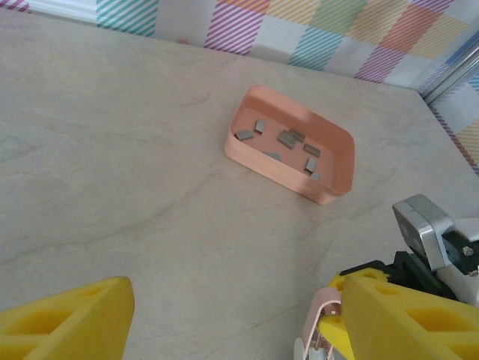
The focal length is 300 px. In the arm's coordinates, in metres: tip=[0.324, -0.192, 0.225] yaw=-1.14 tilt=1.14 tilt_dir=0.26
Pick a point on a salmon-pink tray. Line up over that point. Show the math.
Salmon-pink tray: pixel (329, 191)
Spot straight below the gripper: below the picture
Error right in the picture ≈ 0.188 m
Error up in the picture ≈ 0.190 m
Picture right, in the arm's axes = (cos(yaw), sin(yaw)) = (cos(-1.14), sin(-1.14)) = (0.418, -0.909)
Picture up, in the arm's axes = (-sin(yaw), cos(yaw)) = (0.909, 0.418)
Move = error right × picture right + error up × picture up = 0.188 × (0.418, -0.909) + 0.190 × (0.909, 0.418) = (0.251, -0.091) m
Goal = tip + move = (0.324, -0.192) + (0.251, -0.091) = (0.575, -0.283) m
Length of the move = √(0.251² + (-0.091)²) = 0.267 m
Already lined up (within 0.02 m)? 0.267 ≥ 0.02, so no
